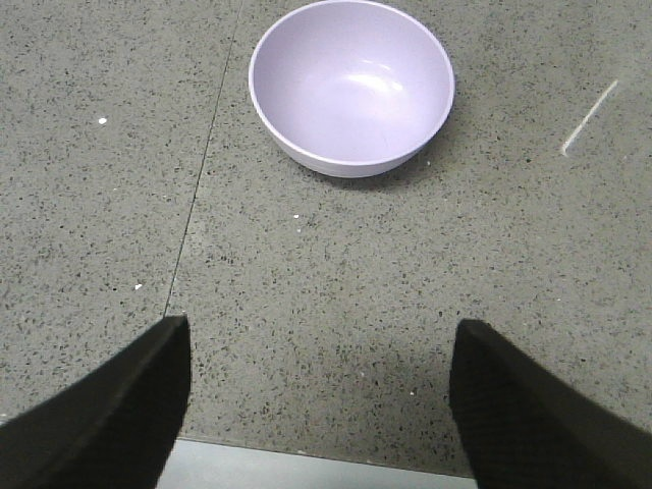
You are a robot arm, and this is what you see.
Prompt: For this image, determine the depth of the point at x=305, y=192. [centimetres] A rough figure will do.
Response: 36 centimeters

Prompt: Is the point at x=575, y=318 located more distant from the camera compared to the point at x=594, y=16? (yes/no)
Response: No

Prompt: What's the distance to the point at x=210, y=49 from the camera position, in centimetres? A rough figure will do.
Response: 41 centimeters

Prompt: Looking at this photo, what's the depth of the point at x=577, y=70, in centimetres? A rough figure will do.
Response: 41 centimeters

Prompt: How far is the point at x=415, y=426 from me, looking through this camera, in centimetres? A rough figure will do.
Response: 30 centimeters

